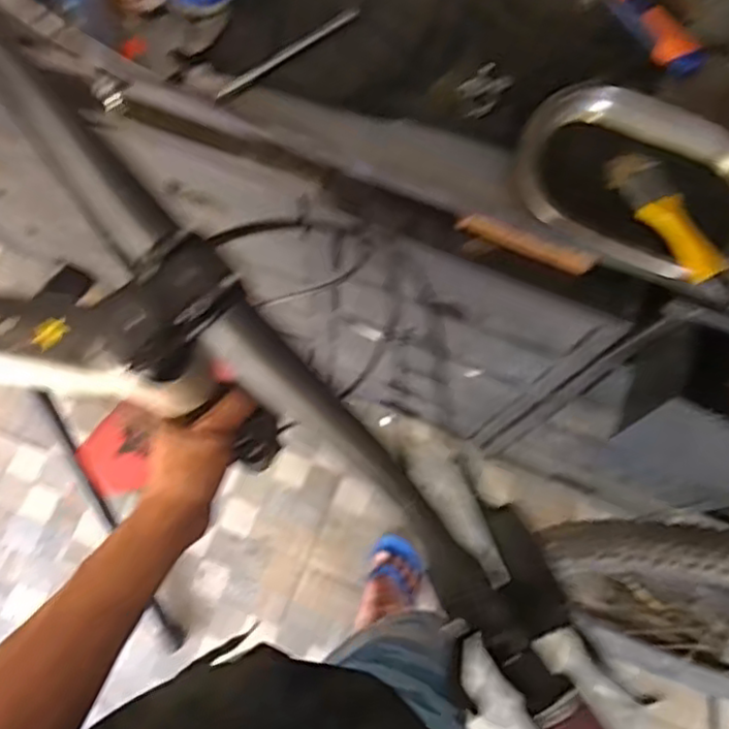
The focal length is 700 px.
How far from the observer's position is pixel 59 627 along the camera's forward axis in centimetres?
42.8

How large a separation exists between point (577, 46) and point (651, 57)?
0.069m

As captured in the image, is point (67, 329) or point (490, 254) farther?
point (490, 254)

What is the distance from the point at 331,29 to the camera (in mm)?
709

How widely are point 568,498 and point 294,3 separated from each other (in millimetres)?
1130

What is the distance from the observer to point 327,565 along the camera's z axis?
138.1 centimetres

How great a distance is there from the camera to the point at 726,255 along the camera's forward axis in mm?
656

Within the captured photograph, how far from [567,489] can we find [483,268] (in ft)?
2.735

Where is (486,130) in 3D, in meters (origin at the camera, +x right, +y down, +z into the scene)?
(0.118, -0.228, 0.701)

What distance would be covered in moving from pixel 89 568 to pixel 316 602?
3.170 feet

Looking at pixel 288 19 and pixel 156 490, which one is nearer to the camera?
pixel 156 490

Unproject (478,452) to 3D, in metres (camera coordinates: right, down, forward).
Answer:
(0.228, 0.180, 1.429)

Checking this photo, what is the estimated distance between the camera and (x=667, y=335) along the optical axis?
0.824 meters

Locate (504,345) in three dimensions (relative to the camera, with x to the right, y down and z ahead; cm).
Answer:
(18.8, -2.5, 96.5)

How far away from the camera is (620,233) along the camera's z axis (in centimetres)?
67.8

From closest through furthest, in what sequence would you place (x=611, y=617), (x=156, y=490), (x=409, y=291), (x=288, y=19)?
(x=156, y=490) < (x=288, y=19) < (x=409, y=291) < (x=611, y=617)

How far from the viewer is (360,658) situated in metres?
0.719

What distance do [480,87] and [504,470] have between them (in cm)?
90.2

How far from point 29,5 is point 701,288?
0.559m

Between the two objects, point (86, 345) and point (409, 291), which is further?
point (409, 291)

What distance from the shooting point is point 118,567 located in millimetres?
459

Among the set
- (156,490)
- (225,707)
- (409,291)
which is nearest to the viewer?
(225,707)

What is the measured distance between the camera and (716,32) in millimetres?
699
